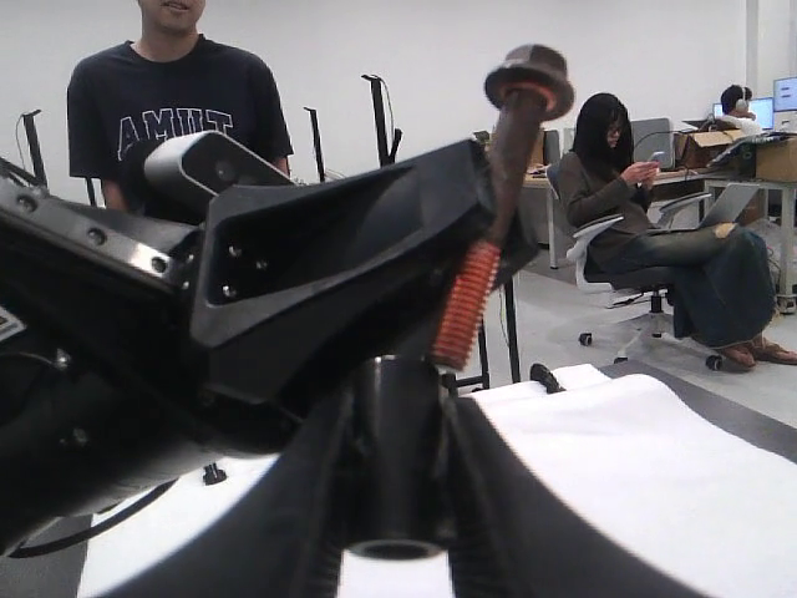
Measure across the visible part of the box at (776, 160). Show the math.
Actual span ~ 19.6 cm
Edge pixels: (776, 142), (776, 181)
Span in pixels = 181 - 142 = 39 px
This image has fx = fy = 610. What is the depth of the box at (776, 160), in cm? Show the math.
Depth = focal length * actual span / span in pixels = 610 * 19.6 / 39 = 306.6 cm
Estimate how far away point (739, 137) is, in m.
3.390
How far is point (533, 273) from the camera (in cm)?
478.0
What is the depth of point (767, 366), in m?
2.597
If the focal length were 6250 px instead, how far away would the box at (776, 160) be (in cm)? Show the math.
Depth = focal length * actual span / span in pixels = 6250 * 19.6 / 39 = 3141.0 cm
